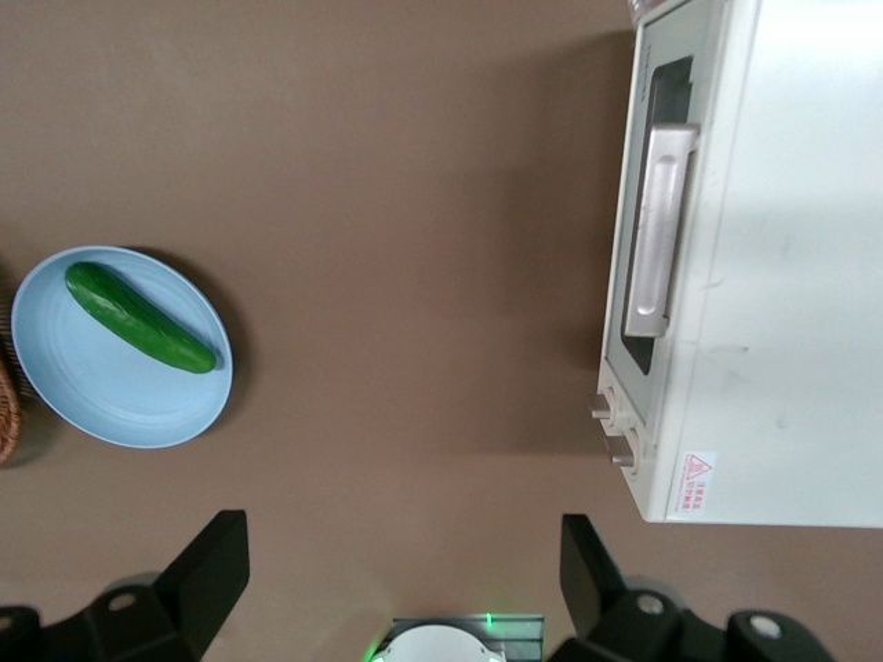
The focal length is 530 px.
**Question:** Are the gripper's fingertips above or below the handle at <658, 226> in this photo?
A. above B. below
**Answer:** B

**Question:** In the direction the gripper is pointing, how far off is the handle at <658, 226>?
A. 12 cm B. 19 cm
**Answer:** B

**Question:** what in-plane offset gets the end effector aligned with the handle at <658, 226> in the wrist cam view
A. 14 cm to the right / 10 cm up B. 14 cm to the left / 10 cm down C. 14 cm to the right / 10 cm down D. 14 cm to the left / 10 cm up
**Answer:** A

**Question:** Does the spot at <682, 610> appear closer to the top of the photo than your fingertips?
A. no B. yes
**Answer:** A

